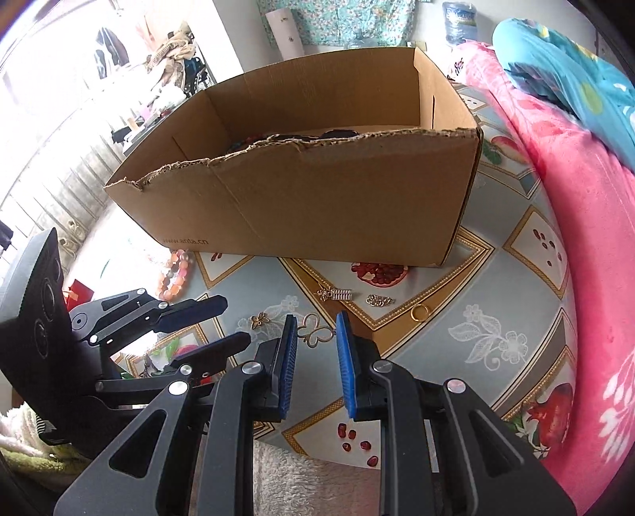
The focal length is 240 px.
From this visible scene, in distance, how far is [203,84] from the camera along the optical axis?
1600 mm

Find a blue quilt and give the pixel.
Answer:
[564,60]

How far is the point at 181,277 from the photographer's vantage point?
0.225 metres

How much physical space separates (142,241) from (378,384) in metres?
0.351

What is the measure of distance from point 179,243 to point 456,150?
25.4cm

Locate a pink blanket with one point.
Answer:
(576, 238)

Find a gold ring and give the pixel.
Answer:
(420, 312)

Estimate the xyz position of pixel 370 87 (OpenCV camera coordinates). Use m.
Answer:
(0.068, -0.214, 0.235)

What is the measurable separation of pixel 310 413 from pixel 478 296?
0.140 metres

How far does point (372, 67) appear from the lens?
21.2cm

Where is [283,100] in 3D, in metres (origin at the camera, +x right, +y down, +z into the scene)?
(-0.043, -0.220, 0.277)

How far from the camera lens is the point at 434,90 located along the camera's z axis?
0.453 feet

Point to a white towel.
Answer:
(278,476)

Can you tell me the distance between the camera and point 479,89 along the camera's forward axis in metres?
0.307

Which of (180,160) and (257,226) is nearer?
(257,226)

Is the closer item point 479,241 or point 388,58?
point 479,241

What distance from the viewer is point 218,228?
188 millimetres

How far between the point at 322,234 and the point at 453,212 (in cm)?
8.6

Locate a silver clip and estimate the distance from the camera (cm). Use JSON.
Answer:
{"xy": [337, 295], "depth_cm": 17.7}

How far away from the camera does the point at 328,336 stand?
164 millimetres

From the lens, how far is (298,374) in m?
0.155
